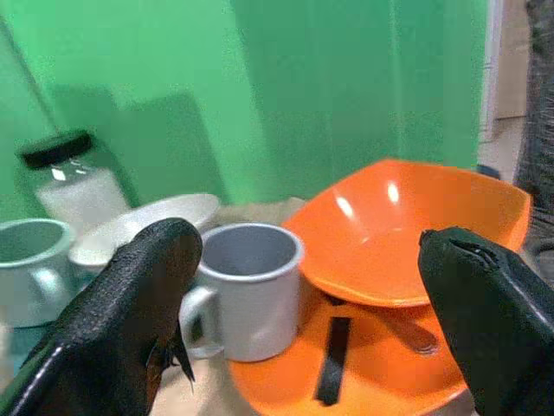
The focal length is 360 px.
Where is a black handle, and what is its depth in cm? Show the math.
Position in the image: (331, 360)
Endpoints: (324, 359), (345, 363)
Size in the image = √((345 − 324)² + (363 − 359)²) = 21 px
Actual size ≈ 1.5 cm
Depth = focal length × actual size ÷ size in the image = 360 × 1.5 ÷ 21 = 25.7 cm
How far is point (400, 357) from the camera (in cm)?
24.7
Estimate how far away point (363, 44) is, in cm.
37.0
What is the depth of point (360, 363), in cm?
25.2
